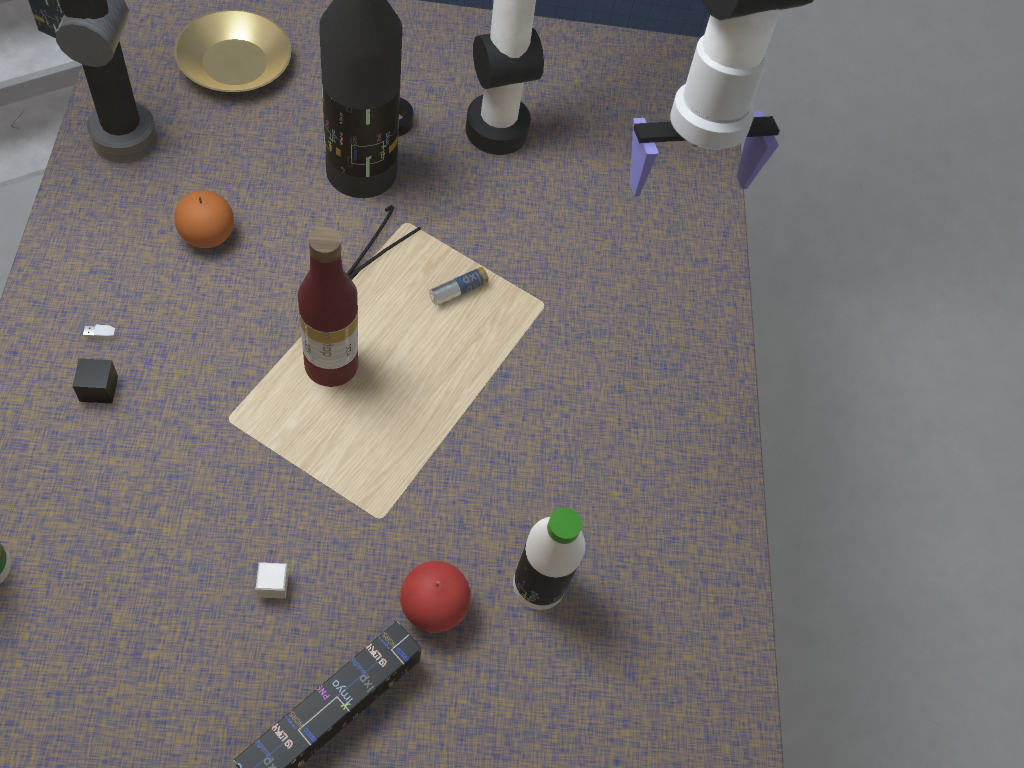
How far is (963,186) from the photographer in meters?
2.565

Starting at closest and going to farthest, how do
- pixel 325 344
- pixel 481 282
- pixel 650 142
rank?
pixel 650 142
pixel 325 344
pixel 481 282

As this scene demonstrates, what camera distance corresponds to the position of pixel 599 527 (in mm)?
1152

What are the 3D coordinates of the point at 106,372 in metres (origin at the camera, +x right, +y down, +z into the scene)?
(-0.427, -0.012, 1.135)

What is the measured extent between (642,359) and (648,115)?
387 mm

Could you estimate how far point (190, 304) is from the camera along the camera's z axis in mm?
1226

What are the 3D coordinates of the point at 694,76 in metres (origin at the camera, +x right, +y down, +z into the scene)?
(0.141, -0.238, 0.833)

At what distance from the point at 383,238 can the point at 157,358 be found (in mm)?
301

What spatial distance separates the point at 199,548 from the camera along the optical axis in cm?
108.9

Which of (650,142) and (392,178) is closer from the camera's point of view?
(650,142)

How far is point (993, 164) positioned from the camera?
2613 mm

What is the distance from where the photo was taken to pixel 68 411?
114.5cm

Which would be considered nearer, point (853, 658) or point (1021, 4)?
point (853, 658)

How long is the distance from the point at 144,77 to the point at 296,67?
19.3 cm

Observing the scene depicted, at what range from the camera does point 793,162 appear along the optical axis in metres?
2.538

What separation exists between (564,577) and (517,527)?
0.438 ft

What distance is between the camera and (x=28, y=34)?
209.3 cm
